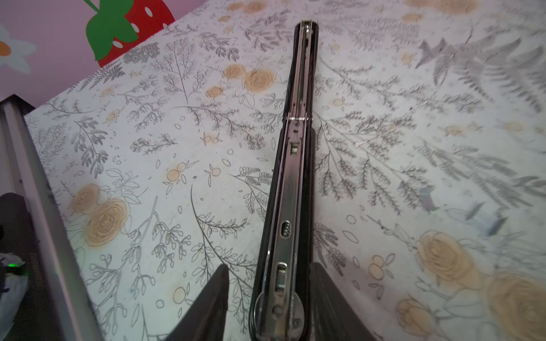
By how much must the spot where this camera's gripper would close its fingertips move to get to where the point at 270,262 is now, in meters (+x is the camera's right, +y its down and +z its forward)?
(0.001, 0.000, 0.012)

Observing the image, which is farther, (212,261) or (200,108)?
(200,108)

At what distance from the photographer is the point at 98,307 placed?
135 millimetres

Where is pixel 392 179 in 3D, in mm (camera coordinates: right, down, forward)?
(94, 10, 147)

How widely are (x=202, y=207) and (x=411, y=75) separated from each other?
237mm

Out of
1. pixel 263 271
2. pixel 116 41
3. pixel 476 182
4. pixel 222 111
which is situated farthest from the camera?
pixel 116 41

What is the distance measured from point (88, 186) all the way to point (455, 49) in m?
0.402

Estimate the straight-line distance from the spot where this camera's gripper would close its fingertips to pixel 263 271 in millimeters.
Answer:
14

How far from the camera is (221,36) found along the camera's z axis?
0.296 m

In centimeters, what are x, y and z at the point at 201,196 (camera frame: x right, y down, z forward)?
(-5.9, 2.5, 16.5)

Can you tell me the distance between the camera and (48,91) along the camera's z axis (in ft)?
1.056

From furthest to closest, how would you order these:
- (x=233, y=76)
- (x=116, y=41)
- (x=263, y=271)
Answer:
(x=116, y=41)
(x=233, y=76)
(x=263, y=271)

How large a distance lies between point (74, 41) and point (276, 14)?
33.6 cm

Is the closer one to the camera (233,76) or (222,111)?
(222,111)

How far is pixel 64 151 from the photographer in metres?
0.221

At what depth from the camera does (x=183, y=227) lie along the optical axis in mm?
154

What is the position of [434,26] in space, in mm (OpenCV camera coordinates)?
(197, -156, 228)

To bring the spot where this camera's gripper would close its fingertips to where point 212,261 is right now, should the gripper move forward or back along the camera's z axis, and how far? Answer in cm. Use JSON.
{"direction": "forward", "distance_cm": 4.4}

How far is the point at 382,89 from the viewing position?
193 millimetres

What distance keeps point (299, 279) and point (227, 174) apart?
10.0 centimetres

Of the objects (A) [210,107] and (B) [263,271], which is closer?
(B) [263,271]

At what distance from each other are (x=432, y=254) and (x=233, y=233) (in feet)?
0.434

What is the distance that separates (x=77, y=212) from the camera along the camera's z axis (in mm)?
177

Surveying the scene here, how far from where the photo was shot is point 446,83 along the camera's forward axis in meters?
0.184

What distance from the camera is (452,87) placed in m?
0.180

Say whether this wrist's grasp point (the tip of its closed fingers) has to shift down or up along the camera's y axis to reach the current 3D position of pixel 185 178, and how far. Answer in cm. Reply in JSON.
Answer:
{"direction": "up", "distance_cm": 3.9}

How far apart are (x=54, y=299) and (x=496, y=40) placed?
1.494 feet
